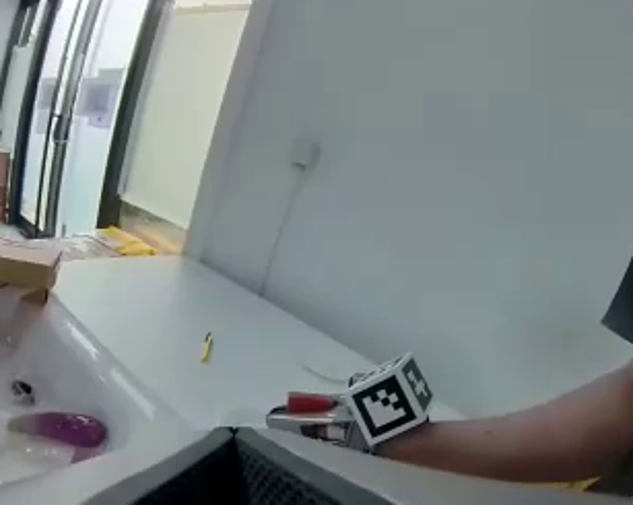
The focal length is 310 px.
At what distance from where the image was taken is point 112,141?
5.248 feet

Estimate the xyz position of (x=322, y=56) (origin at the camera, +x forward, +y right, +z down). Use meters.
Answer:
(0.986, 0.047, -0.655)

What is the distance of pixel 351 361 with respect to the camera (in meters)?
0.829

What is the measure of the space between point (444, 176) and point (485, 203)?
13.9cm

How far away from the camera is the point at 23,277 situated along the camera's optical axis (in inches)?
16.18

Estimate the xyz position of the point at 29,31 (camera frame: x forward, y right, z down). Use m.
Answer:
(1.936, -2.659, -2.386)

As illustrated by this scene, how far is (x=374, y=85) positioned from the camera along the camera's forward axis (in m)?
0.954

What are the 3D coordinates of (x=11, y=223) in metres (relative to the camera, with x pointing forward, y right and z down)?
(2.127, -2.945, -0.371)

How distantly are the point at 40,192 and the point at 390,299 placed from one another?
273.6 cm

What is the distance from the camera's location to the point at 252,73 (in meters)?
1.053

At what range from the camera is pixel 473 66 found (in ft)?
2.850

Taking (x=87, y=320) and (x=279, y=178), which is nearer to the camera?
(x=87, y=320)

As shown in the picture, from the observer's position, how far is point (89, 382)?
0.374 metres

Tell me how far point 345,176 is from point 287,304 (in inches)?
18.43

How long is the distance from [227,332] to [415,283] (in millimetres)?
577

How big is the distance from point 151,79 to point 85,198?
96.0cm

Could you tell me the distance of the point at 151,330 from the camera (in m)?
0.588

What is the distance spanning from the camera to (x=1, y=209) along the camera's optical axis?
2.067 metres

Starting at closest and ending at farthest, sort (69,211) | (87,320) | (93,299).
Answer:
1. (87,320)
2. (93,299)
3. (69,211)

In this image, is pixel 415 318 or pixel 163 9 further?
pixel 163 9

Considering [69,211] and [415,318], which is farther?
[69,211]

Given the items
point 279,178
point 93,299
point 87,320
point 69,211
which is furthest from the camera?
point 69,211

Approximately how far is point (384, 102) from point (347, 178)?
0.864 ft
